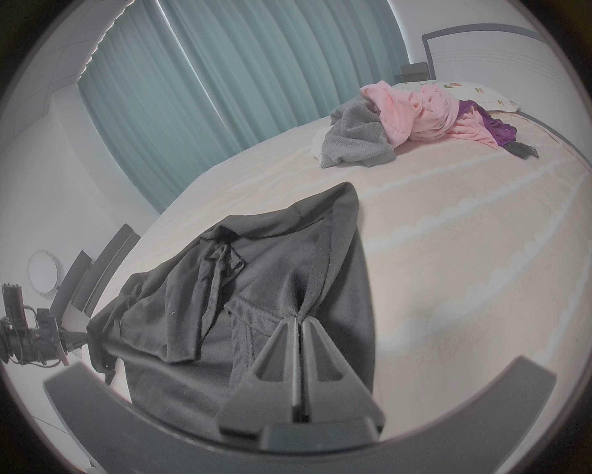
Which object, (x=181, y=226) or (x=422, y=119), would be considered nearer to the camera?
(x=422, y=119)

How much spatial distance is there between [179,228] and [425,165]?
22.31 inches

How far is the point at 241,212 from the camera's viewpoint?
0.284m

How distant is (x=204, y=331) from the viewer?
12.9 centimetres

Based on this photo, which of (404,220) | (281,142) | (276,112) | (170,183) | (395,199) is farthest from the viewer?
(170,183)

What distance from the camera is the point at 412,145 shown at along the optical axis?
0.759 feet

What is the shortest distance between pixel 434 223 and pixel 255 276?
0.179 m

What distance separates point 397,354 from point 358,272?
64 millimetres

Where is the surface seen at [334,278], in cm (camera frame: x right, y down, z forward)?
(2.9, 3.0, 11.5)

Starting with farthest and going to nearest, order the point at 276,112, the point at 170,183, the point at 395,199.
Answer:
the point at 170,183 > the point at 276,112 > the point at 395,199

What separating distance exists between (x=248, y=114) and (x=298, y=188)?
1359mm

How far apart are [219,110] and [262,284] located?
161.5cm

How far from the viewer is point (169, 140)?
1.226 m

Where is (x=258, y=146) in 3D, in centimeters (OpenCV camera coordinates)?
(-23.4, -57.3, 91.6)

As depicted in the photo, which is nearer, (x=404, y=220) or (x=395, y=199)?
(x=404, y=220)

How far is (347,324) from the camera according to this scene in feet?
0.308

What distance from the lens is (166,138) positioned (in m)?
1.203

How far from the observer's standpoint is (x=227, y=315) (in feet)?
0.447

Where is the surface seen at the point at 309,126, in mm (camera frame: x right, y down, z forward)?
(75, -589, 751)

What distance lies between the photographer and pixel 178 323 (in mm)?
131

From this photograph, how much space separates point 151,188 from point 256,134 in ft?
5.383

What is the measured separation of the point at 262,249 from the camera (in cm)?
17.3

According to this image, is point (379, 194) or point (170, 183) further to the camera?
point (170, 183)
